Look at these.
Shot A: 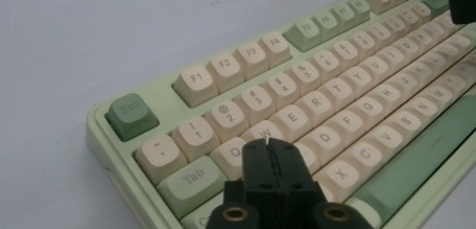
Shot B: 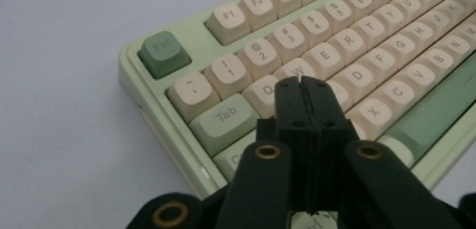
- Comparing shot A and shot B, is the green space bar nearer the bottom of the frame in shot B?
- no
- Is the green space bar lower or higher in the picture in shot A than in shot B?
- lower
